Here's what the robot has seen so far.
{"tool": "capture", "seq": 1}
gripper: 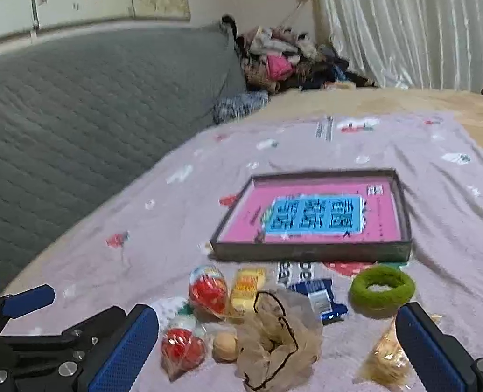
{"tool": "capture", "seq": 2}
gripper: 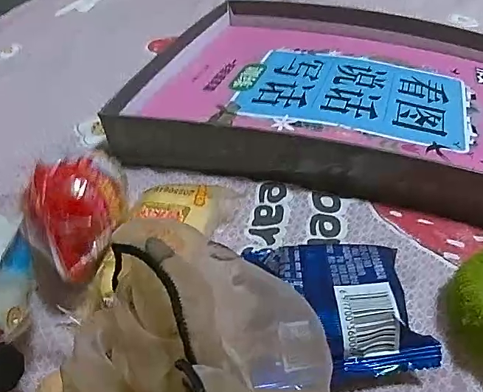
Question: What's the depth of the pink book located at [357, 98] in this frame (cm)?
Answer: 32.2 cm

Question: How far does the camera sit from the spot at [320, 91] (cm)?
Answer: 33.1 cm

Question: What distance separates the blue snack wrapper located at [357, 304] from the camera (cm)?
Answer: 15.7 cm

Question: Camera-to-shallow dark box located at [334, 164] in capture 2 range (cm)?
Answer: 24.4 cm

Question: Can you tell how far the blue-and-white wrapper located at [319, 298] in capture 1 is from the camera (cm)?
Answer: 29.2 cm

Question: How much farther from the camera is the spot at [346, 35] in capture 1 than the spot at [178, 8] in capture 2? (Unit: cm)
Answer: 167.7 cm

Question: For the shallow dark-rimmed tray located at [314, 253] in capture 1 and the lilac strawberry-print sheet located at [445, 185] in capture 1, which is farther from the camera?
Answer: the lilac strawberry-print sheet

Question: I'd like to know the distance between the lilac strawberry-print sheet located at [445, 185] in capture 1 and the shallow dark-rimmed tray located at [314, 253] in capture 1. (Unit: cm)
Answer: 31.4 cm

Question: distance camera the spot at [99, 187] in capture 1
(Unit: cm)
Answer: 82.1 cm

